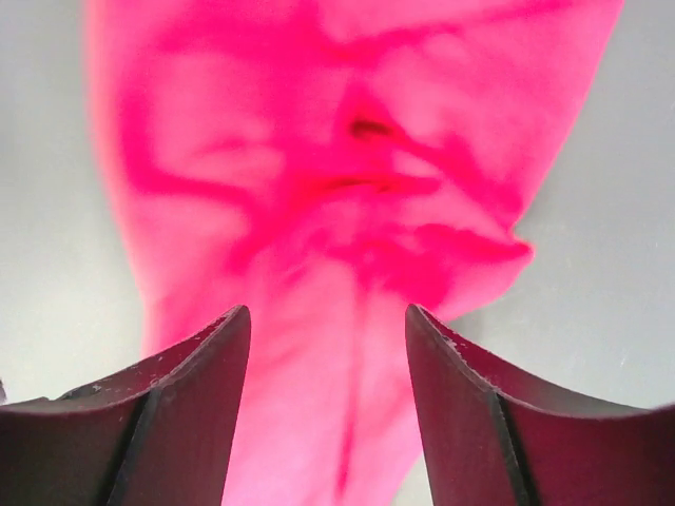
1. Depth estimate for the wrinkled cloth @ (348, 190), please. Measure in cm.
The depth is 19.8 centimetres.
2. Give the depth of point (572, 423) relative to the camera. Measure in cm.
Point (572, 423) sits about 4.7 centimetres away.
3. Report the point-to-point distance between the wrinkled cloth @ (348, 190) and point (277, 487). Measure in cm.
Around 18.4 centimetres, point to point.
